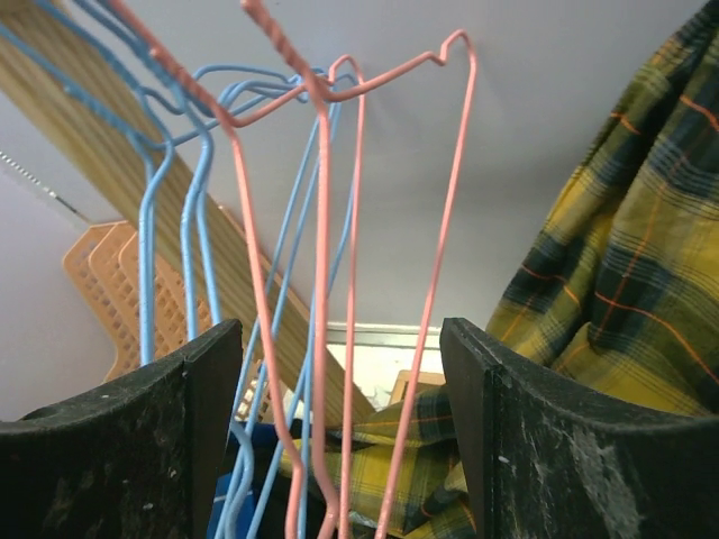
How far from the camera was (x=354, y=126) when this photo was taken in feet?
1.397

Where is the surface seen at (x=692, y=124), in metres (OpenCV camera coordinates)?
(0.183, -0.082, 0.242)

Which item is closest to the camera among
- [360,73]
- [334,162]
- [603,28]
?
[603,28]

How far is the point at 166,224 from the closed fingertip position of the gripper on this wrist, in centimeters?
15.6

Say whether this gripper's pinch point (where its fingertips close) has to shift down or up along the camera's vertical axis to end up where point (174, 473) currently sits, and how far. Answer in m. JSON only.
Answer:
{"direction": "down", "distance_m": 0.023}

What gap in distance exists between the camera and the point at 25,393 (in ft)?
2.237

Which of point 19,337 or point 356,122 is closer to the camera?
point 356,122

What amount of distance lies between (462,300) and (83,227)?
2.127 ft

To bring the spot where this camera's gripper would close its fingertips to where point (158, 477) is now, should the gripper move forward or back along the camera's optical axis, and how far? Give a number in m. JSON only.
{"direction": "back", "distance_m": 0.066}

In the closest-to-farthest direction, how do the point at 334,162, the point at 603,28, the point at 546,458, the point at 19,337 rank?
the point at 546,458 < the point at 603,28 < the point at 334,162 < the point at 19,337

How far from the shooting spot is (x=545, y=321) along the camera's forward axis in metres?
0.360

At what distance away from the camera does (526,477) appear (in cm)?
7.5

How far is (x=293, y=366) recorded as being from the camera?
352 mm

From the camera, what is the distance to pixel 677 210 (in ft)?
0.833

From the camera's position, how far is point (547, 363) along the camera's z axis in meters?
0.344

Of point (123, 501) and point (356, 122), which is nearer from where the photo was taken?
point (123, 501)

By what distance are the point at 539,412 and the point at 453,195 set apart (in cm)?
39.9

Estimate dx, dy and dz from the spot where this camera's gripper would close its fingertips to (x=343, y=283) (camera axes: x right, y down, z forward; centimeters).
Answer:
(-2.1, -0.1, 51.1)

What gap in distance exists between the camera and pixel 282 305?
32.5 cm

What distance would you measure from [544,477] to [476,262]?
469 millimetres

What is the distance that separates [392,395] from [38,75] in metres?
0.519

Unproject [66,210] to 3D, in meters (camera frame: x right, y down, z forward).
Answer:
(-0.496, -0.103, 0.737)

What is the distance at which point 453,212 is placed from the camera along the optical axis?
471 mm

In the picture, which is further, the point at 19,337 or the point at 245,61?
the point at 19,337

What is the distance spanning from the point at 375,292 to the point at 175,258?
411 millimetres

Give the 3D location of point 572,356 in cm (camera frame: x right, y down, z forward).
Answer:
(15.8, 6.4, 32.9)

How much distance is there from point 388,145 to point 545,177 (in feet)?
0.490
